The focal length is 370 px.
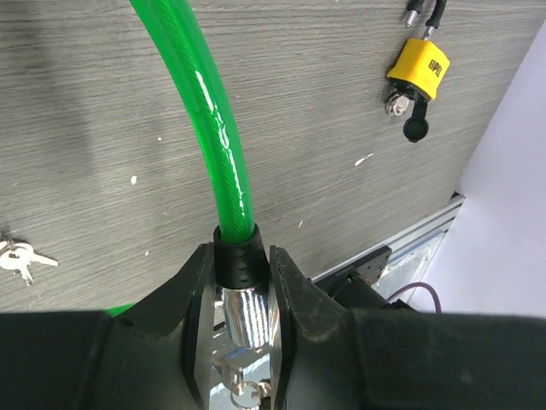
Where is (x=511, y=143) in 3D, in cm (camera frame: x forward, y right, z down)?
(57.8, 35.7, -9.3)

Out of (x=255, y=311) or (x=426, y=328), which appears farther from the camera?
(x=255, y=311)

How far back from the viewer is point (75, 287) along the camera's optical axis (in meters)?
0.228

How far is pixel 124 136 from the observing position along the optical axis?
0.195 metres

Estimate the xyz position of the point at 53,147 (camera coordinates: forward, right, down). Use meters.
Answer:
(0.174, -0.109, -0.028)

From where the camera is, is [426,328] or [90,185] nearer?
[426,328]

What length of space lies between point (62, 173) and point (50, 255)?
54 millimetres

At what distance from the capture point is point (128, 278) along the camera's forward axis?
0.254m

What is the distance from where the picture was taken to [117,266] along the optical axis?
242 mm

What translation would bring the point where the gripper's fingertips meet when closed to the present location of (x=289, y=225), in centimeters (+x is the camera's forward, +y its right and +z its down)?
(20.4, 2.9, 0.1)

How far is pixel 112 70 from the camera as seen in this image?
0.173 meters

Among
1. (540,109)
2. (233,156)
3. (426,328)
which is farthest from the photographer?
(540,109)

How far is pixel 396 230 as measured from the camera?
1.770 ft

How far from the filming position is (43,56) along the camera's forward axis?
151 millimetres

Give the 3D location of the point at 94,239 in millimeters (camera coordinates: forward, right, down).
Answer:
(218, -110, 21)

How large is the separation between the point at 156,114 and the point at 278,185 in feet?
0.433

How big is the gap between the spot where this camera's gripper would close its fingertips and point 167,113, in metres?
0.101

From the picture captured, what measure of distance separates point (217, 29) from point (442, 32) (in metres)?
0.238

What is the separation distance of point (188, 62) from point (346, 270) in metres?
0.433

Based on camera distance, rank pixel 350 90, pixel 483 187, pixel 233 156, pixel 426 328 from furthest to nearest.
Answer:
pixel 483 187 > pixel 350 90 > pixel 233 156 > pixel 426 328

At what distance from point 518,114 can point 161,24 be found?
615 mm

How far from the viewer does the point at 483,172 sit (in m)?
0.621

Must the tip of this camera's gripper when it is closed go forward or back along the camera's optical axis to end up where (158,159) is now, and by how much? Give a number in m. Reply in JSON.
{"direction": "forward", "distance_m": 0.069}

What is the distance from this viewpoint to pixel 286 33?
22.9 centimetres

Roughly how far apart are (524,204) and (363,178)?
0.350 m

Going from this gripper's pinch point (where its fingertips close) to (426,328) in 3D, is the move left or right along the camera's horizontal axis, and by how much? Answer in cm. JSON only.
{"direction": "right", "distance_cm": 2.8}
